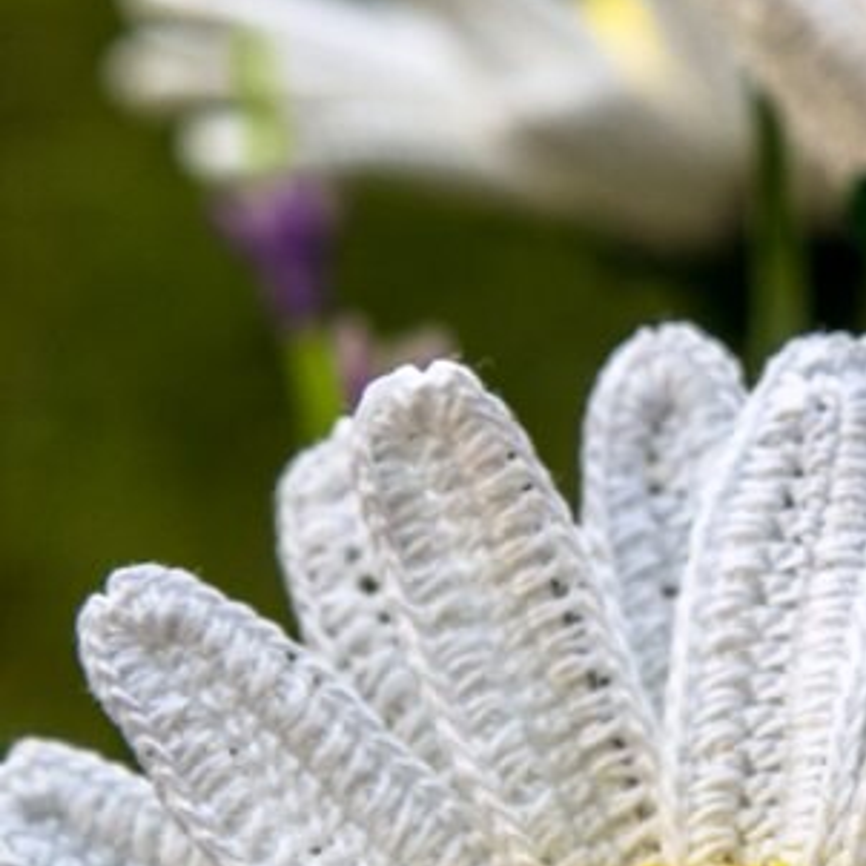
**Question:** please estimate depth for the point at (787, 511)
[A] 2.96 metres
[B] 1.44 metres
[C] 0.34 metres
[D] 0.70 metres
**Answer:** [C]

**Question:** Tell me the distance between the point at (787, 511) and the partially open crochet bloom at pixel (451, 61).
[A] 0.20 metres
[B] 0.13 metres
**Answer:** [A]

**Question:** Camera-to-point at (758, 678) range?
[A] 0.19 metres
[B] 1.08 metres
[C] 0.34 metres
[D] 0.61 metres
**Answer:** [C]

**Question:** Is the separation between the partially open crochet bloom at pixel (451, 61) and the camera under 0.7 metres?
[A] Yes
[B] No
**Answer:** [A]

